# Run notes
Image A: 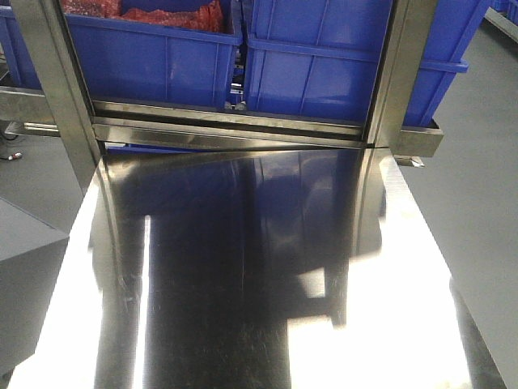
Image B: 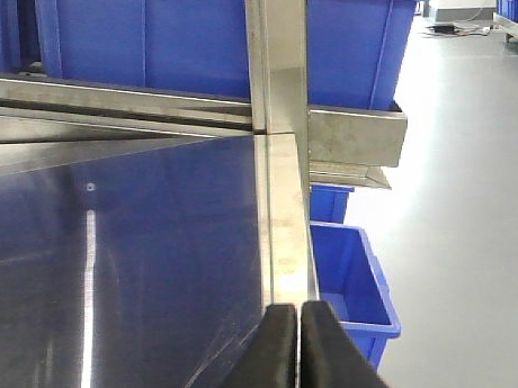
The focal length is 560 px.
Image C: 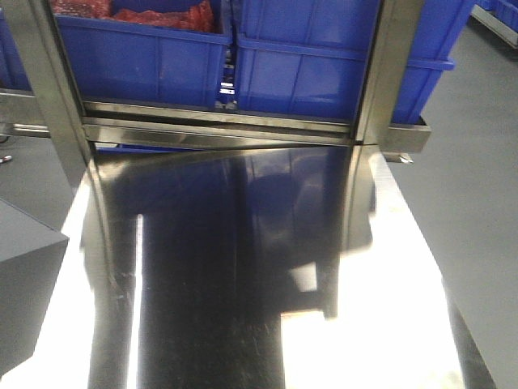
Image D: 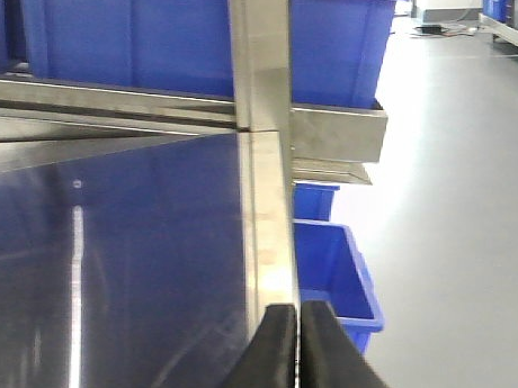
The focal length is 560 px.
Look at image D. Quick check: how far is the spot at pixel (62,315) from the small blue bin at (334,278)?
957 mm
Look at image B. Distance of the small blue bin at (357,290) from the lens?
1173 mm
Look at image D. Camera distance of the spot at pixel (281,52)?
619 mm
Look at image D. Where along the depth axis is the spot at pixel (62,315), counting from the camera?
372 mm
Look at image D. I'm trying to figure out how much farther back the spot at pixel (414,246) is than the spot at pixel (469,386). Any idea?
548 mm
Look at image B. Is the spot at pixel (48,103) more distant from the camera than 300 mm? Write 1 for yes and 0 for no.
1
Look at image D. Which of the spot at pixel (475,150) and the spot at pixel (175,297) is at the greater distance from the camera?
The spot at pixel (475,150)
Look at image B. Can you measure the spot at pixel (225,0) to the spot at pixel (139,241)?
351 mm
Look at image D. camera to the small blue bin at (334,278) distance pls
1273 mm
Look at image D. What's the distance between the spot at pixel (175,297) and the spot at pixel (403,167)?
2151 mm
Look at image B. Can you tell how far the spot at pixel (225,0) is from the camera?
669 mm
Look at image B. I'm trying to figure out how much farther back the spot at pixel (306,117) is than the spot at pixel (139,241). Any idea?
189 mm
